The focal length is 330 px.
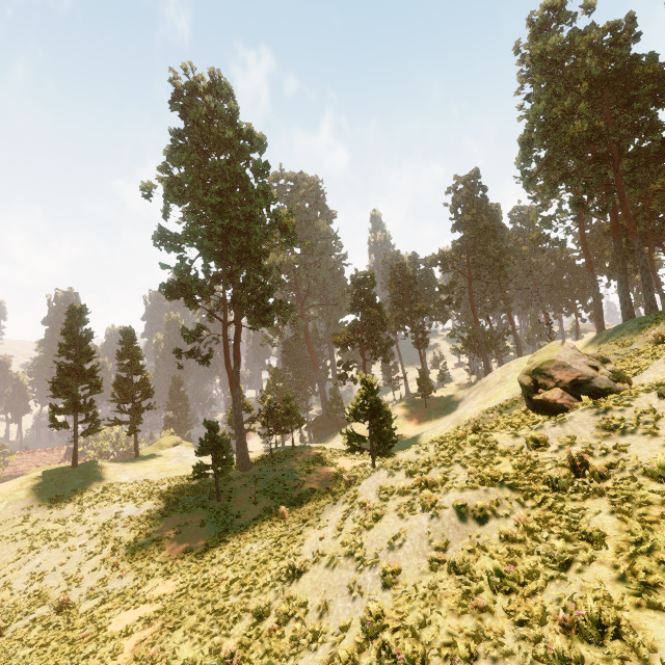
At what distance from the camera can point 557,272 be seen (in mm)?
68250

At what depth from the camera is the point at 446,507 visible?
9.85 metres

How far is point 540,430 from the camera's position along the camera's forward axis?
1166cm

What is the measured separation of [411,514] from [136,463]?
36198mm

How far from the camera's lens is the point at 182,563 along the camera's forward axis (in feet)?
60.3

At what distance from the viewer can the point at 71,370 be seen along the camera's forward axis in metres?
32.8

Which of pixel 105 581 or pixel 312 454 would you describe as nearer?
pixel 105 581

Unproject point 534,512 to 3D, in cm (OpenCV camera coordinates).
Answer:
(527, 470, 866)

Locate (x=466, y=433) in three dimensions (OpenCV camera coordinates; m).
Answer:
(5.53, 4.20, 13.78)

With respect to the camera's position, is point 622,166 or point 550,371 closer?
point 550,371

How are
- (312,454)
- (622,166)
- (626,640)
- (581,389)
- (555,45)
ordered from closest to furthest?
(626,640) → (581,389) → (312,454) → (555,45) → (622,166)

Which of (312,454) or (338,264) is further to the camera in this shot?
(338,264)

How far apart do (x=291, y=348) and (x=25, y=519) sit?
172 feet

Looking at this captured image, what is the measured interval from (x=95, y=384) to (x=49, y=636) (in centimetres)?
2516

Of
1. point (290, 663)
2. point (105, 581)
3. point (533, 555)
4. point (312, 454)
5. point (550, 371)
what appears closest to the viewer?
point (533, 555)

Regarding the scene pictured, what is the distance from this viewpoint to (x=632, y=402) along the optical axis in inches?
412

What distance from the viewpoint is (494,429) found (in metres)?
13.1

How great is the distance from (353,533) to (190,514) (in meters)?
17.5

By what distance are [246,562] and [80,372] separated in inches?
1147

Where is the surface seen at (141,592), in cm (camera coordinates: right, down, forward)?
(-941, 1284, 1641)

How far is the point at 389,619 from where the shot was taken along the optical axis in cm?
776

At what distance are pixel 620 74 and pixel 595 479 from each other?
43103 mm

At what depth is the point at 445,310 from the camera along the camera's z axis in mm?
72250
